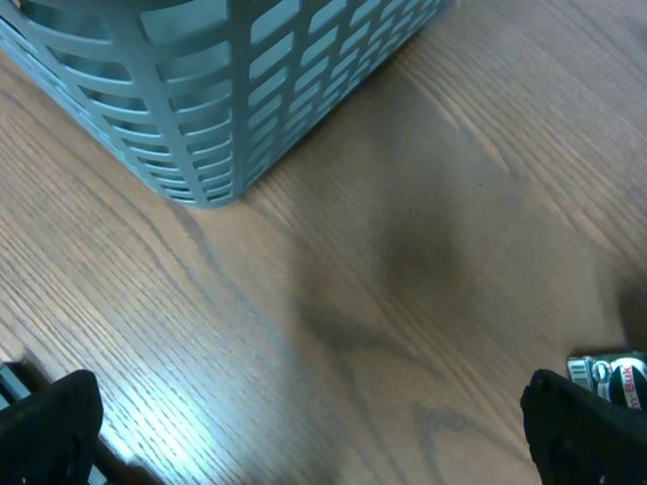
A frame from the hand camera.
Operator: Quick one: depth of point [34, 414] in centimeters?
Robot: roughly 7.4 cm
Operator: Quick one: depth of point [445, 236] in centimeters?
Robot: roughly 37.3 cm
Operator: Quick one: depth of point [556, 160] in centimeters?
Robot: roughly 41.0 cm
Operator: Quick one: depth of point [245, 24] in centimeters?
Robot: roughly 14.8 cm
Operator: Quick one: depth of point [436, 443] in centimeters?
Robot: roughly 32.5 cm
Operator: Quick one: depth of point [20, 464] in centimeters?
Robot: roughly 7.3 cm
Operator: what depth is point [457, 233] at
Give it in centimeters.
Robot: roughly 37.5 cm
